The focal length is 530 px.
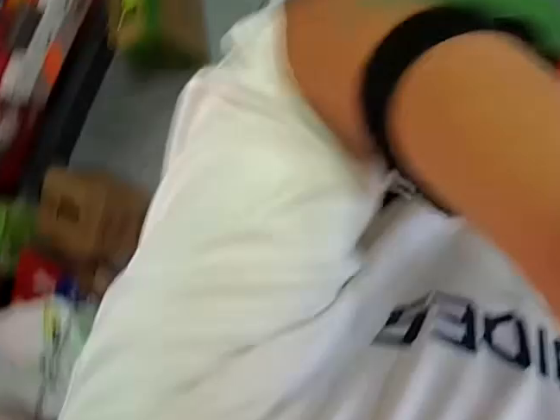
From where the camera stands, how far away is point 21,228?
1.464 meters

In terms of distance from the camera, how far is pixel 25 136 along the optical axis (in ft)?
4.626

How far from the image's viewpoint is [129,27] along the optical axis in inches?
51.36

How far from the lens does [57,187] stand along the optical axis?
53.75 inches

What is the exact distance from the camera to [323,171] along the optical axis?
0.228m

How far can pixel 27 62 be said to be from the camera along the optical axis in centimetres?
129.1

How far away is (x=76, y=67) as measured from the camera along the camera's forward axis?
4.866ft
